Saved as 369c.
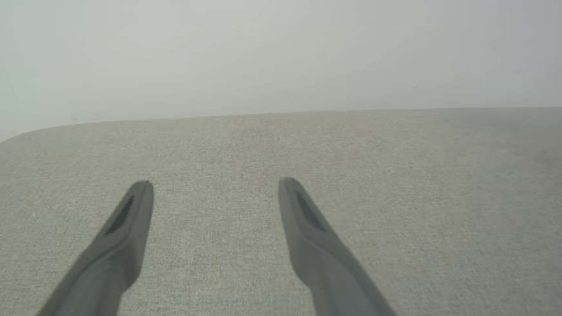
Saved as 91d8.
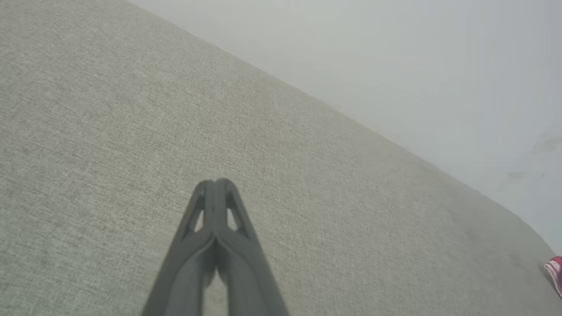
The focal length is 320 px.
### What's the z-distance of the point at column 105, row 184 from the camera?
Roughly 18.6 centimeters.

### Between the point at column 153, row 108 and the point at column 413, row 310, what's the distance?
Close to 27.2 centimeters.

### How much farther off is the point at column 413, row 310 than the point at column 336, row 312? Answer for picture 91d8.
The gap is 4.3 centimeters.

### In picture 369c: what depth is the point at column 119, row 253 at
7.5 centimeters from the camera.

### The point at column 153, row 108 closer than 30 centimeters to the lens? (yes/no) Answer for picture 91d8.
yes

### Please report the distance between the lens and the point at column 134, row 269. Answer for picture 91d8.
About 16.5 centimeters from the camera.

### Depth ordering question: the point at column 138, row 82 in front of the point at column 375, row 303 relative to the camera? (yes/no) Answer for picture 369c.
no

